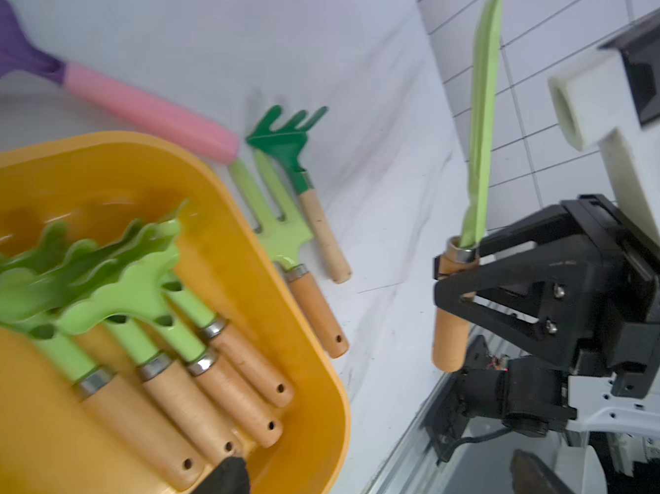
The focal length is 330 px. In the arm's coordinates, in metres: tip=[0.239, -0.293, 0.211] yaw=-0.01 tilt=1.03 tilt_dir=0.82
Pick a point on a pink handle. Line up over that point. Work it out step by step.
Pink handle: at (156, 114)
Spot straight below the gripper: (160, 407)
Offset right in the image ≈ -0.028 m
Offset up in the image ≈ 0.179 m
Image right, in the arm's axes = (cos(yaw), sin(yaw)) = (cos(-0.01), sin(-0.01)) = (1.000, -0.010)
Image up, in the arm's axes = (-sin(yaw), cos(yaw)) = (0.010, 1.000)
Move = offset right × image right + offset up × image up = -0.028 × (1.000, -0.010) + 0.179 × (0.010, 1.000) = (-0.026, 0.179) m
Goal = tip + move = (0.239, -0.293) + (-0.026, 0.179) = (0.213, -0.114) m
Distance to move = √((-0.026)² + 0.179²) = 0.181 m
Lined up already (within 0.02 m)? 0.181 ≥ 0.02, so no
